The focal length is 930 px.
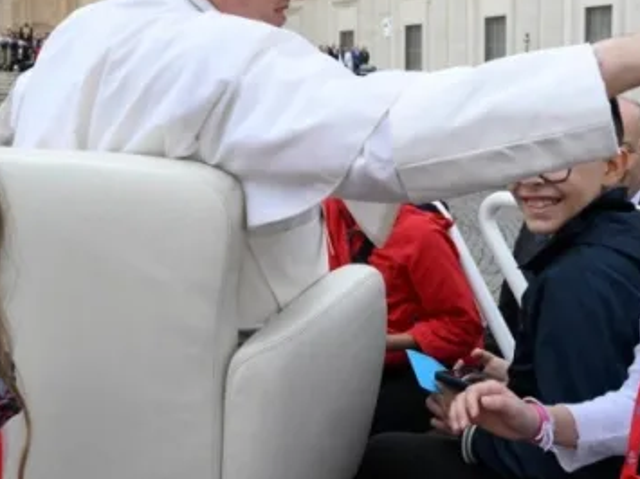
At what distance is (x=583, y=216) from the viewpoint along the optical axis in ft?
6.29

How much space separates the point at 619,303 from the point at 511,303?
103 centimetres

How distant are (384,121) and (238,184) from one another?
26 cm

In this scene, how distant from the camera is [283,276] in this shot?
1.73m

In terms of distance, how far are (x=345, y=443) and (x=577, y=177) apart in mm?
739

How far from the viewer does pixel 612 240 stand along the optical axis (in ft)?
6.06

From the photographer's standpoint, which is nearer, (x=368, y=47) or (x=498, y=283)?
(x=498, y=283)

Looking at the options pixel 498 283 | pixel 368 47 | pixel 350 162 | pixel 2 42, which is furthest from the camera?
pixel 368 47

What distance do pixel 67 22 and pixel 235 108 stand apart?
61 centimetres

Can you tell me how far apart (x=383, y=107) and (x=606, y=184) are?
2.63 feet

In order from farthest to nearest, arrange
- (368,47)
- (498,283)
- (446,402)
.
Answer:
(368,47)
(498,283)
(446,402)

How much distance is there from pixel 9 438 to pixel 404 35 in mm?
31406

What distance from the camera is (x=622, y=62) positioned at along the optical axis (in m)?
1.43

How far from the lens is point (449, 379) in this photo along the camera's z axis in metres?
1.72

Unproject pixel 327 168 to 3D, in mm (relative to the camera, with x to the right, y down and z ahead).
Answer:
(12, -117, 1520)

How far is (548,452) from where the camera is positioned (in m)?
1.76

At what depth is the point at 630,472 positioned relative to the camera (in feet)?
5.14

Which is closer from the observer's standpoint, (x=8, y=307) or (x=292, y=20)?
(x=8, y=307)

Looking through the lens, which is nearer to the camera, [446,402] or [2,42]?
[446,402]

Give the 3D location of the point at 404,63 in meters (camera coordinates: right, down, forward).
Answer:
(3.01, -6.23, 32.79)

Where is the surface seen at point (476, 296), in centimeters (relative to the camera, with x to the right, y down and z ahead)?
(50, 18, 297)

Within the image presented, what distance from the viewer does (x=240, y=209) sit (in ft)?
4.84

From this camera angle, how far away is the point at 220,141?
1.55m
